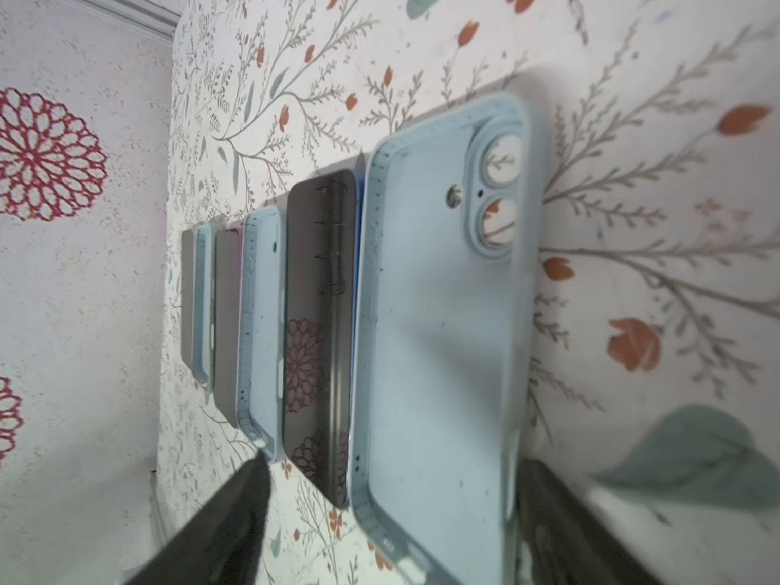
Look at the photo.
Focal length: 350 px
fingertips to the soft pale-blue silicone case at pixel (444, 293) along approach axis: 48 mm
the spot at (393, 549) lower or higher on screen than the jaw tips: lower
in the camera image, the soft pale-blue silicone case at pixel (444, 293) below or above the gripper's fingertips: above
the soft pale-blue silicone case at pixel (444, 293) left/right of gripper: right
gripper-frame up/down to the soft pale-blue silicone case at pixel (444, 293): 30 mm up
